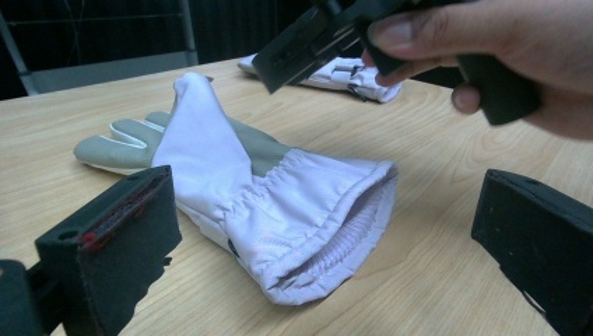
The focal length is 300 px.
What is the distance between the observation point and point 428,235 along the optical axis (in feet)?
0.606

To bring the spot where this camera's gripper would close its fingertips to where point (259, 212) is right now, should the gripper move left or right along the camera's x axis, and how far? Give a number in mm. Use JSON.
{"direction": "left", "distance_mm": 28}

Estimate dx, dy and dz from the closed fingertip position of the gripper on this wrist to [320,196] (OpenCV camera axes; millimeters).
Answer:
(3, 7, 39)

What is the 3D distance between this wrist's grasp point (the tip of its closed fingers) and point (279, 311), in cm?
6.9

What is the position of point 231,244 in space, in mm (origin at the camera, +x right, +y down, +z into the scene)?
(-31, 37, 147)

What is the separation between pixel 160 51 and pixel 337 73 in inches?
47.30

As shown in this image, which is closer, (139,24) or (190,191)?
(190,191)

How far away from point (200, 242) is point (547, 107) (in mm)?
197

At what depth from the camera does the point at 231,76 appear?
489mm

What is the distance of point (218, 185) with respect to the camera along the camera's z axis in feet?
0.574

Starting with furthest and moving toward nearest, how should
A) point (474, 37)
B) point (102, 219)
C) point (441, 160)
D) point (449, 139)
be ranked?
point (449, 139)
point (441, 160)
point (474, 37)
point (102, 219)

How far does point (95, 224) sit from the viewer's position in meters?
0.061

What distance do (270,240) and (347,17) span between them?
106mm

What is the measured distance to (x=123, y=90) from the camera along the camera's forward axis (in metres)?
0.425

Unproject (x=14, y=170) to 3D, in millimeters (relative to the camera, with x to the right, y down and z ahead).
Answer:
(-229, 1, 245)

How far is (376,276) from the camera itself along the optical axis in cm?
15.9

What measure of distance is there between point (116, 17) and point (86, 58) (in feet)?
0.670

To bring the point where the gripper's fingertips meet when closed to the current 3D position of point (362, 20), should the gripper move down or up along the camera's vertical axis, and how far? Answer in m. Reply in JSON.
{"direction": "up", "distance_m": 0.078}

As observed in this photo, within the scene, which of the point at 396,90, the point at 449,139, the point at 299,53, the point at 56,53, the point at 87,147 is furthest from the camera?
the point at 56,53

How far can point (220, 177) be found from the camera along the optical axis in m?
0.182

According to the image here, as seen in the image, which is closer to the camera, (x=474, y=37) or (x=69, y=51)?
(x=474, y=37)

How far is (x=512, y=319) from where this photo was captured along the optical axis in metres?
0.138

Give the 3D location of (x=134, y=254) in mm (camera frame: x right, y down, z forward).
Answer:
(-38, 20, 71)

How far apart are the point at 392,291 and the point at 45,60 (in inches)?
58.52

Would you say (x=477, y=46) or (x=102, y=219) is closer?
(x=102, y=219)

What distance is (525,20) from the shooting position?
0.398ft

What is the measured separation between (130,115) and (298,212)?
0.285 metres
